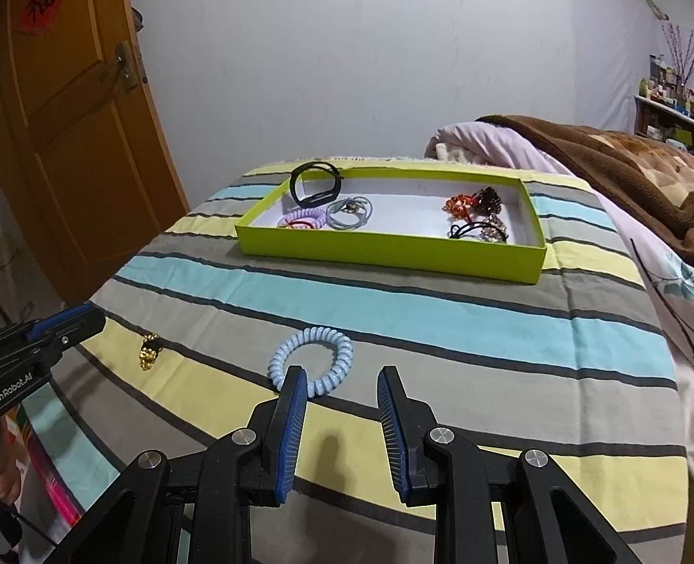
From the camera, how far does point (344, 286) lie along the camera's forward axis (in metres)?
0.251

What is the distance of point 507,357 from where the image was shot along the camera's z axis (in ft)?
0.578

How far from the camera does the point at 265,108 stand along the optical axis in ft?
3.777

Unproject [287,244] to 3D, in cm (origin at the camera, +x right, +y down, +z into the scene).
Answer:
(-5.4, -3.4, 28.2)

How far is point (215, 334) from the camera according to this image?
22.9 centimetres

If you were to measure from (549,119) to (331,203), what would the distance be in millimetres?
1641

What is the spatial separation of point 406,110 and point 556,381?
1358 millimetres

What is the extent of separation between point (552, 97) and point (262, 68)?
1447 mm

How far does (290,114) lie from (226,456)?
4.472ft

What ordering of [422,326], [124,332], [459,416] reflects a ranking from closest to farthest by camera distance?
[459,416] < [422,326] < [124,332]

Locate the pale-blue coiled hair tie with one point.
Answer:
[312,361]

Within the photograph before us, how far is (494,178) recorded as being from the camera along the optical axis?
0.319m

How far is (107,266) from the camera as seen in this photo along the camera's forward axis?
3.680ft

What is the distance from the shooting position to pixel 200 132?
1.162 m

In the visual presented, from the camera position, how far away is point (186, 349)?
8.70 inches

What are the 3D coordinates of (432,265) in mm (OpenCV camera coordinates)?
(67, -14, 244)

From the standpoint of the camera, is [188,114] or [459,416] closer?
[459,416]

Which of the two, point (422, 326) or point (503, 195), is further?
point (503, 195)
